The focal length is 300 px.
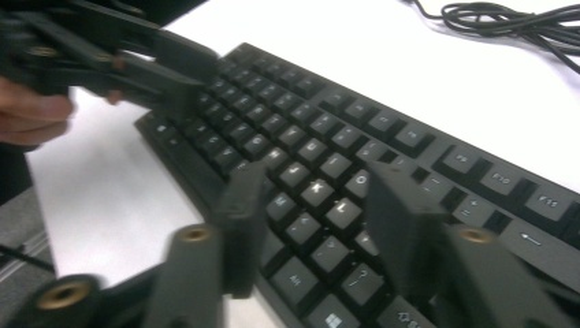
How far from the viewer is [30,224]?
3.893 ft

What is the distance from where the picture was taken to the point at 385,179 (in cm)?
8.6

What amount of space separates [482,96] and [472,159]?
7.8 cm

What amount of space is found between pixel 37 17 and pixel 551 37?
31.1 cm

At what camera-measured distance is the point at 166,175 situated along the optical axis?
226 millimetres

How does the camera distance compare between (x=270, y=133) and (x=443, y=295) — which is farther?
(x=270, y=133)

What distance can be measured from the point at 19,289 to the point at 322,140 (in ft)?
4.419

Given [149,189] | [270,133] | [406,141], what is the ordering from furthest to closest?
1. [149,189]
2. [270,133]
3. [406,141]

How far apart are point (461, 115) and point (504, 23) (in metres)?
0.091

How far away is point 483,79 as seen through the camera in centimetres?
20.7

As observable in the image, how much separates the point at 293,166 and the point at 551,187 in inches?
4.76

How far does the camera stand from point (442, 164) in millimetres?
149

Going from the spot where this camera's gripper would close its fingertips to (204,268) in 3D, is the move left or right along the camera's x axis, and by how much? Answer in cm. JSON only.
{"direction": "left", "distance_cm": 2.6}

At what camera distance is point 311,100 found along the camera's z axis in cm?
20.9

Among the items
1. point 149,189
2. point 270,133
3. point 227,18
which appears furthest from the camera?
point 227,18

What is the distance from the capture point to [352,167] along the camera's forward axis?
16.3 cm

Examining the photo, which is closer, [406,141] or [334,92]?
[406,141]

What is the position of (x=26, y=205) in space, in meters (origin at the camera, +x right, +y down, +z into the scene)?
(-1.124, 0.179, 1.262)

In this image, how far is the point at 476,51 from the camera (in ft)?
0.742

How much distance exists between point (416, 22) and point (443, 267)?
265mm

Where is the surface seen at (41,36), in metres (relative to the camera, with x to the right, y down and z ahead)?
(-0.116, -0.060, 0.139)

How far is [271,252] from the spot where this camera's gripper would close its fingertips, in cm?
5.3

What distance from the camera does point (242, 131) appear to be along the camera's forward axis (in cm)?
20.3

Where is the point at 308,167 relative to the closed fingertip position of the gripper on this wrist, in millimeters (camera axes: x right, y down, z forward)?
(2, -5, 62)

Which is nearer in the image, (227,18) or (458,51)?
(458,51)

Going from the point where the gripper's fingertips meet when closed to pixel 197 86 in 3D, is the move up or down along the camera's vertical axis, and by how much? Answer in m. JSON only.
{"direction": "up", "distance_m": 0.047}

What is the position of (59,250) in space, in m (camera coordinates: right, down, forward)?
(-0.161, 0.061, 0.207)
